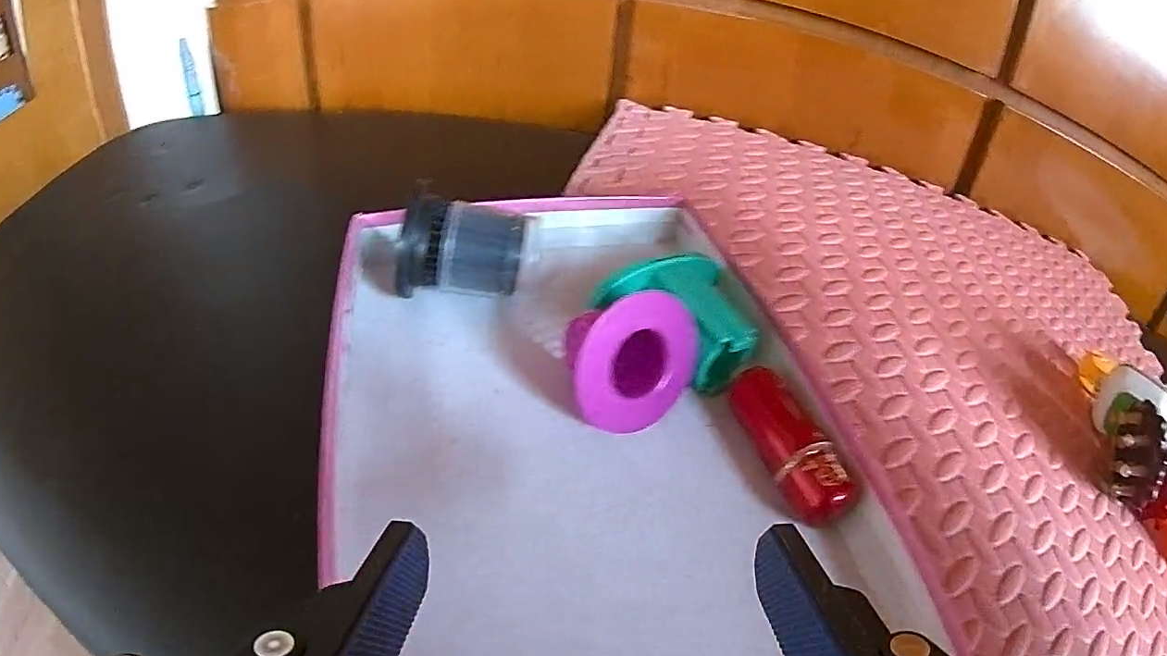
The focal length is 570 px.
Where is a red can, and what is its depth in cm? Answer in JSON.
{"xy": [794, 468], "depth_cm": 20.3}
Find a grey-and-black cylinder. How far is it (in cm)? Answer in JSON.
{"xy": [461, 260], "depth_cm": 24.9}
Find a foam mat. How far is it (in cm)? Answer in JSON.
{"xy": [919, 306], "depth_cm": 33.3}
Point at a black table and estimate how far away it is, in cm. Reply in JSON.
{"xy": [132, 288], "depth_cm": 33.0}
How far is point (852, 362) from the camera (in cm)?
28.4
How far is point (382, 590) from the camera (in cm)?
8.7
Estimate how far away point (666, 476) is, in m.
0.218
